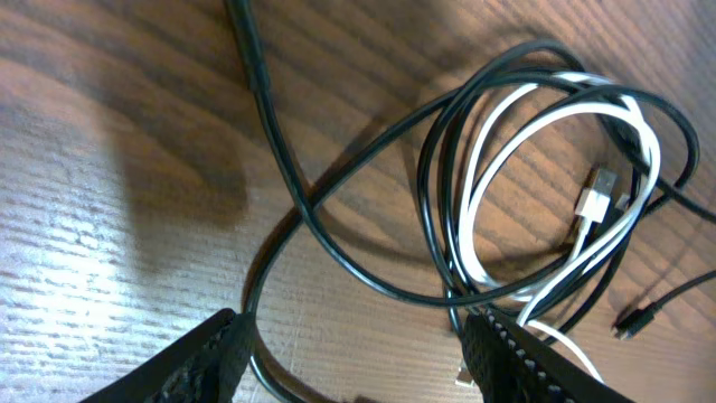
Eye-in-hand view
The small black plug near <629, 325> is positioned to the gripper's right.
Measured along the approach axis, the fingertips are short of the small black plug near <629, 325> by 10.9 centimeters.
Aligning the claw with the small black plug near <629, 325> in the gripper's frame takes 17.9 centimeters right and 10.7 centimeters down.
